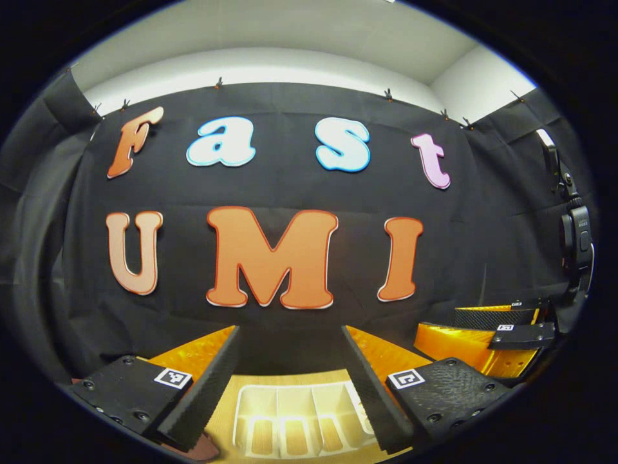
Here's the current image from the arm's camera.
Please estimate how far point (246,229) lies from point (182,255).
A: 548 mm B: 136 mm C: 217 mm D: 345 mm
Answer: C
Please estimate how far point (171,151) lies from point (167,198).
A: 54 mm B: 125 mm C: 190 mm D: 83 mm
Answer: C
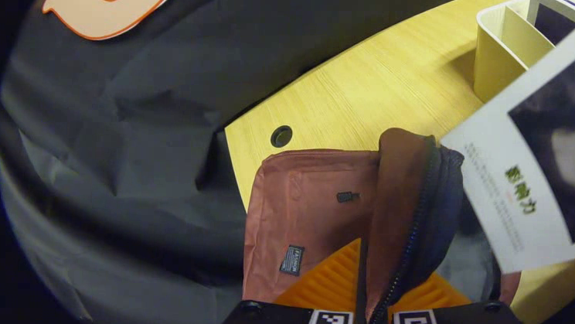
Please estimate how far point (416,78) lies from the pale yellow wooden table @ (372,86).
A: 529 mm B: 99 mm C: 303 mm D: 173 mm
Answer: B
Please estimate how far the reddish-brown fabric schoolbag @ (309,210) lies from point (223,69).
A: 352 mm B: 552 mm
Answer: A
